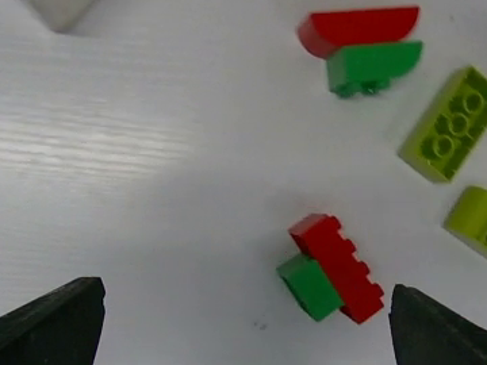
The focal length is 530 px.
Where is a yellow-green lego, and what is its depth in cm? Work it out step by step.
Position in the image: (449, 129)
Opposite edges: (420, 171), (485, 79)
Span in pixels = sqrt((485 - 420)^2 + (171 - 79)^2) = 113 px
Actual span ≈ 6.7 cm
Distance = focal length * actual span / span in pixels = 530 * 6.7 / 113 = 31.4 cm
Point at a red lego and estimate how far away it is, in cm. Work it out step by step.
Position in the image: (326, 33)
Opposite edges: (298, 36), (411, 28)
Span in pixels = sqrt((411 - 298)^2 + (36 - 28)^2) = 113 px
Actual span ≈ 6.2 cm
Distance = focal length * actual span / span in pixels = 530 * 6.2 / 113 = 29.1 cm
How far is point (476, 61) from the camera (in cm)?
33.2
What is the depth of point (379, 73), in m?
0.29
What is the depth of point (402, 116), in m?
0.33
